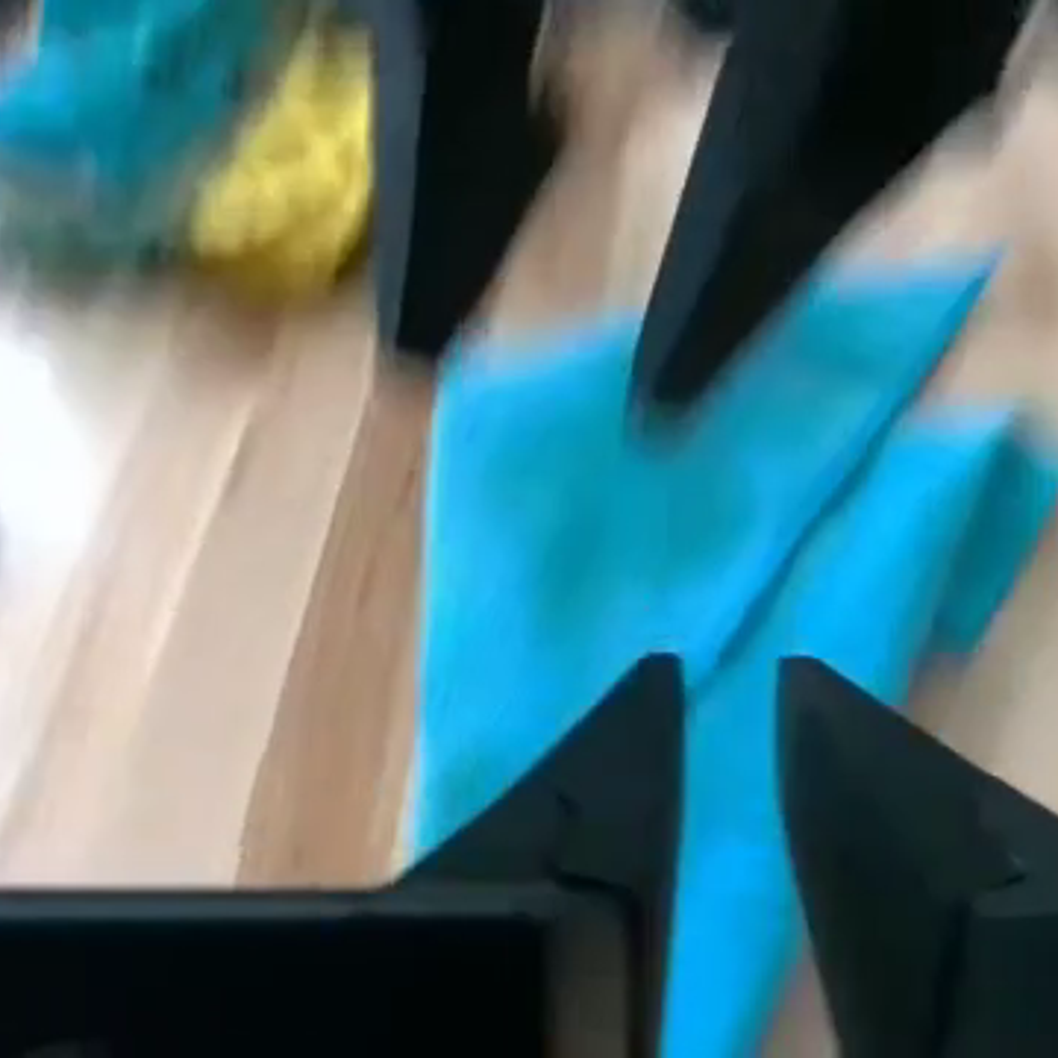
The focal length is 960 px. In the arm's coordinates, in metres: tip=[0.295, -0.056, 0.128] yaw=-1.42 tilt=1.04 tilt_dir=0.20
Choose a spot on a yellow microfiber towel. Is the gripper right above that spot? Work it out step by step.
Yellow microfiber towel: pixel (280, 210)
Where the gripper would land: (752, 1010)
Offset right in the picture: about -0.179 m
Offset up in the picture: about 0.304 m
Picture right, in the arm's axes = (cos(yaw), sin(yaw)) = (cos(-1.42), sin(-1.42)) = (0.150, -0.989)
Picture up, in the arm's axes = (-sin(yaw), cos(yaw)) = (0.989, 0.150)
Move = offset right * picture right + offset up * picture up = -0.179 * (0.150, -0.989) + 0.304 * (0.989, 0.150) = (0.274, 0.223) m
Target = tip + move = (0.295, -0.056) + (0.274, 0.223) = (0.569, 0.167) m
Distance to move = sqrt(0.274^2 + 0.223^2) = 0.353 m
Lined up (within 0.02 m)? 0.353 >= 0.02, so no
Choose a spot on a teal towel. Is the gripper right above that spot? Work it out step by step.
Teal towel: pixel (809, 527)
Where the gripper would land: (752, 1010)
Offset right in the picture: about 0.026 m
Offset up in the picture: about 0.140 m
Picture right, in the arm's axes = (cos(yaw), sin(yaw)) = (cos(-1.42), sin(-1.42)) = (0.150, -0.989)
Picture up, in the arm's axes = (-sin(yaw), cos(yaw)) = (0.989, 0.150)
Move = offset right * picture right + offset up * picture up = 0.026 * (0.150, -0.989) + 0.140 * (0.989, 0.150) = (0.142, -0.005) m
Target = tip + move = (0.295, -0.056) + (0.142, -0.005) = (0.437, -0.061) m
Distance to move = sqrt(0.142^2 + (-0.005)^2) = 0.142 m
Lined up (within 0.02 m)? 0.142 >= 0.02, so no
